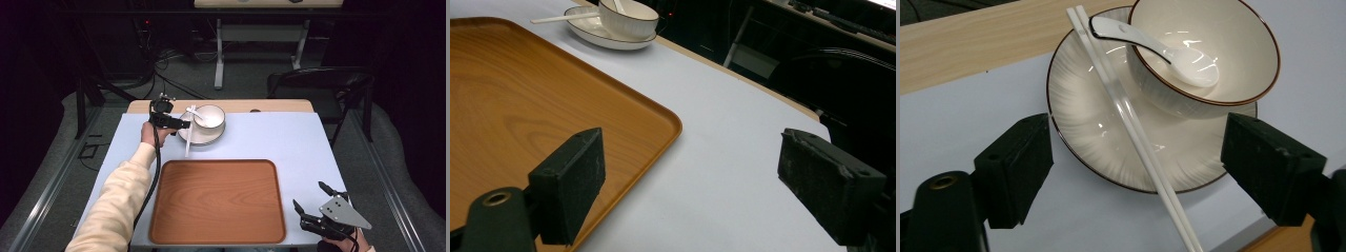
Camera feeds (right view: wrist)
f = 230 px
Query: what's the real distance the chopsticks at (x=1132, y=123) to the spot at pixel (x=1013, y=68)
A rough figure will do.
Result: About 5 in.
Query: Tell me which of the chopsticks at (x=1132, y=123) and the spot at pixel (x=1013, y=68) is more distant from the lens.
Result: The spot at pixel (x=1013, y=68) is the farther one.
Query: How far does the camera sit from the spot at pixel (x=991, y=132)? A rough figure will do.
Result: Somewhere near 8 in.
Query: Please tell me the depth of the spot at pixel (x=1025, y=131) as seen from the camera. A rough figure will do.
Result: Around 3 in.
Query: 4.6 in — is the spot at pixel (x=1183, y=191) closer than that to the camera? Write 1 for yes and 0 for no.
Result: 0
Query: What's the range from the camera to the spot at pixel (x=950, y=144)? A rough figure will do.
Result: That's 7 in.
